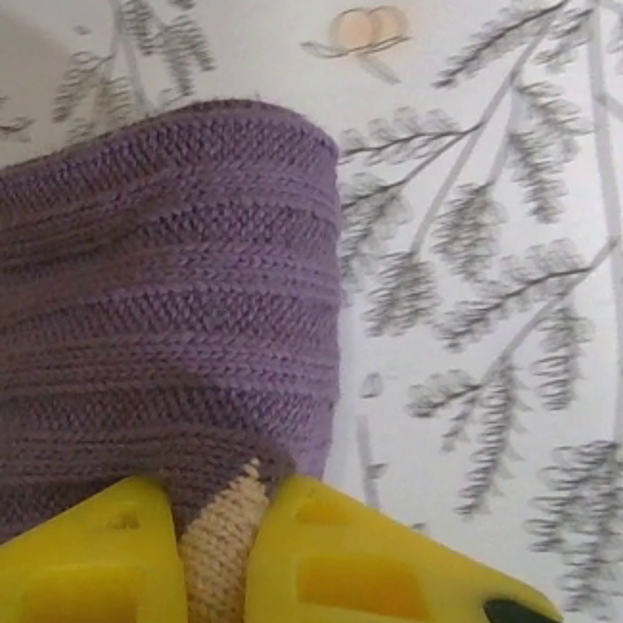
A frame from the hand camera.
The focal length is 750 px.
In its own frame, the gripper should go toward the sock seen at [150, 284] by 0.3 in left and 1.1 in up.
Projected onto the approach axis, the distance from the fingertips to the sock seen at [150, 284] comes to 0.4 in.
